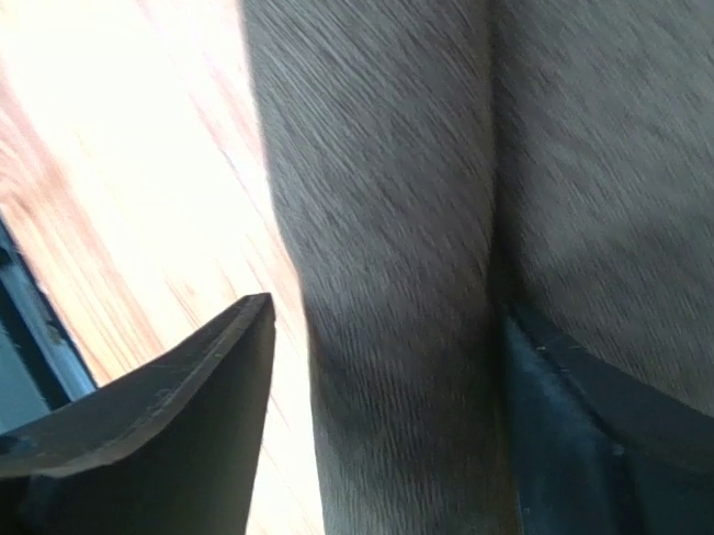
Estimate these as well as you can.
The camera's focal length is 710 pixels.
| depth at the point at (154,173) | 20.7cm. |
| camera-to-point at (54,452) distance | 7.1cm. |
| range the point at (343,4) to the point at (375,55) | 1.0cm. |
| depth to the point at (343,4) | 11.7cm. |
